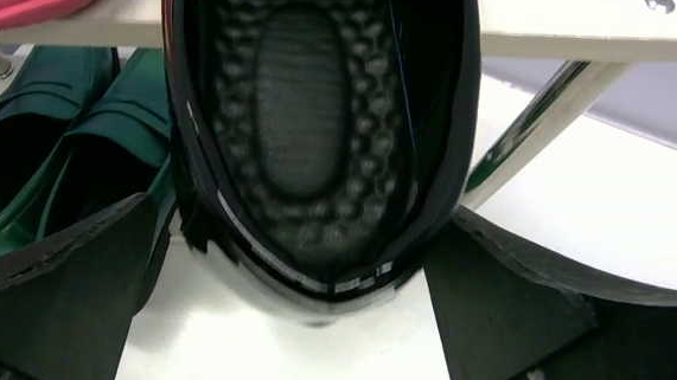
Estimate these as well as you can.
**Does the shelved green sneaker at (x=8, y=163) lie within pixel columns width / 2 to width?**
no

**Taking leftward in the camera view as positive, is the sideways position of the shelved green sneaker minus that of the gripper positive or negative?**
positive

